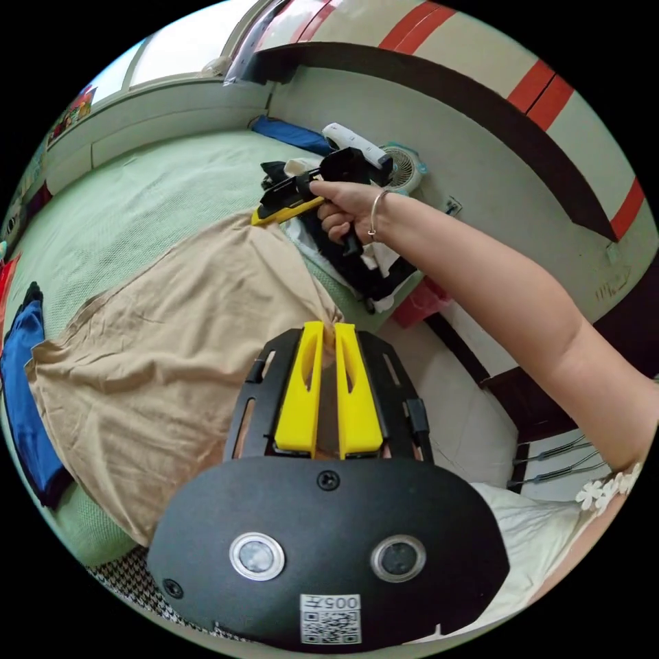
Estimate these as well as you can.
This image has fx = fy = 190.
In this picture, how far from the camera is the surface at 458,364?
1311mm
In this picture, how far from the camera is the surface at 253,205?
420mm
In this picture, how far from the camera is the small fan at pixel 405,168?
731mm
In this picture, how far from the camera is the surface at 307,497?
42mm
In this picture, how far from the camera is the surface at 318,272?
380mm
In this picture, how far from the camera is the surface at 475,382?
1326mm
